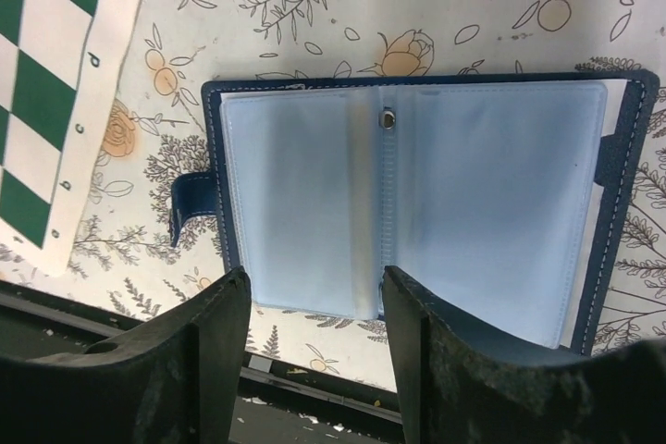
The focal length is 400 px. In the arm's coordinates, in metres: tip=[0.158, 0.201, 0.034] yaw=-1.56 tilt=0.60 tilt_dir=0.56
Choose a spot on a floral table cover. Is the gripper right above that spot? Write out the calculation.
Floral table cover: pixel (203, 41)
Spot straight below the gripper: (335, 250)
Gap right in the picture ≈ -0.059 m
Gap up in the picture ≈ 0.083 m
Picture right, in the arm's axes = (cos(yaw), sin(yaw)) = (cos(-1.56), sin(-1.56)) = (0.011, -1.000)
Picture up, in the arm's axes = (-sin(yaw), cos(yaw)) = (1.000, 0.011)
Move = gap right · picture right + gap up · picture up = -0.059 · (0.011, -1.000) + 0.083 · (1.000, 0.011) = (0.082, 0.060) m
Target = tip + move = (0.158, 0.201) + (0.082, 0.060) = (0.240, 0.261) m
Distance to move = √(0.082² + 0.060²) = 0.102 m
Lined up (within 0.02 m)? 0.102 ≥ 0.02, so no
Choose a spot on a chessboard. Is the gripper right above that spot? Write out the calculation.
Chessboard: pixel (24, 55)
Spot straight below the gripper: (335, 250)
Gap right in the picture ≈ -0.162 m
Gap up in the picture ≈ 0.080 m
Picture right, in the arm's axes = (cos(yaw), sin(yaw)) = (cos(-1.56), sin(-1.56)) = (0.011, -1.000)
Picture up, in the arm's axes = (-sin(yaw), cos(yaw)) = (1.000, 0.011)
Move = gap right · picture right + gap up · picture up = -0.162 · (0.011, -1.000) + 0.080 · (1.000, 0.011) = (0.078, 0.163) m
Target = tip + move = (0.158, 0.201) + (0.078, 0.163) = (0.236, 0.364) m
Distance to move = √(0.078² + 0.163²) = 0.181 m
Lined up (within 0.02 m)? 0.181 ≥ 0.02, so no
